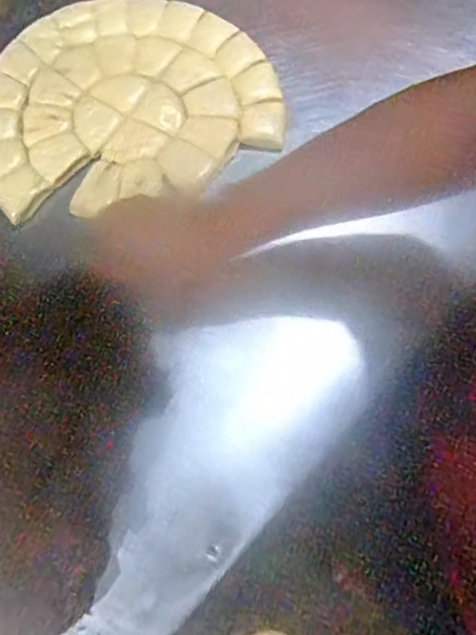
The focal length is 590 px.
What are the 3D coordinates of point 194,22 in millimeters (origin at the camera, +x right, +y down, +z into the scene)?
(-51, -341, 651)

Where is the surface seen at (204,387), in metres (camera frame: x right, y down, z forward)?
(-0.032, 0.064, 0.574)

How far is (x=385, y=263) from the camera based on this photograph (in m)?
0.512

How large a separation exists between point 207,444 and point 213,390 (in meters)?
0.049

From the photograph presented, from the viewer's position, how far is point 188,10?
653 mm

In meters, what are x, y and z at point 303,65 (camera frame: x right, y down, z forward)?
(0.080, -0.305, 0.691)

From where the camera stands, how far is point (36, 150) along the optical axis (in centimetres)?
60.7

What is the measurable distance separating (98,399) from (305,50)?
476mm

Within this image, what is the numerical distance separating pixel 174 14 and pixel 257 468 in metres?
0.505

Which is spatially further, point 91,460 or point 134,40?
point 134,40

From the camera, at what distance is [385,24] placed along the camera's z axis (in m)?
0.654

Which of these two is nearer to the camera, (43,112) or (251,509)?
(251,509)

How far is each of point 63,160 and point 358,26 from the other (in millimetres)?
377

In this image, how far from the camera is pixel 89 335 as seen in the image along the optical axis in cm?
55.5

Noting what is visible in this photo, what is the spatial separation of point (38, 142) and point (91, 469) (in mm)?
336

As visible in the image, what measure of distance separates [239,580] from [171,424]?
14.2 centimetres

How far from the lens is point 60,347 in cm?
54.9

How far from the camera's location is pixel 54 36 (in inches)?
25.38

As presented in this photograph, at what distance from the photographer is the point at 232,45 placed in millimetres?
642

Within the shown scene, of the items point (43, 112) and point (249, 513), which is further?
point (43, 112)

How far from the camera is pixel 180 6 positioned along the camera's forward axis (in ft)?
2.149
